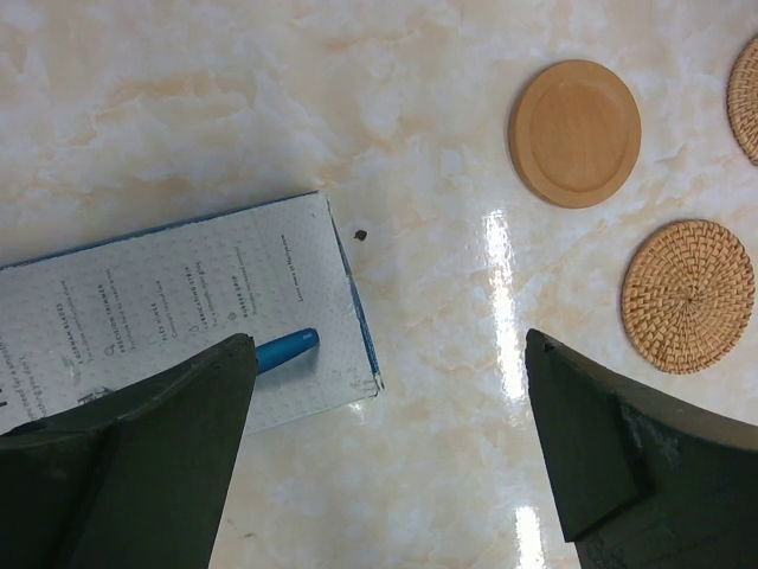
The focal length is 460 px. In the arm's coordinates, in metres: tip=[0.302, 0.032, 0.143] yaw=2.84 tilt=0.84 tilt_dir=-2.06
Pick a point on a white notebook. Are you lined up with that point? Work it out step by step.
White notebook: pixel (101, 317)
Where the gripper would land if lowered vertically: (353, 313)
Error right in the image ≈ -0.121 m
Error up in the image ≈ 0.001 m
Image right, in the arm's axes = (cos(yaw), sin(yaw)) = (cos(2.84), sin(2.84)) = (-0.955, 0.297)
Image up, in the arm's axes = (-sin(yaw), cos(yaw)) = (-0.297, -0.955)
Move = error right × image right + error up × image up = -0.121 × (-0.955, 0.297) + 0.001 × (-0.297, -0.955) = (0.115, -0.037) m
New position = tip + move = (0.302, 0.032) + (0.115, -0.037) = (0.417, -0.005) m
Length of the move = √(0.115² + (-0.037)²) = 0.121 m
Lined up (within 0.02 m)? 0.121 ≥ 0.02, so no
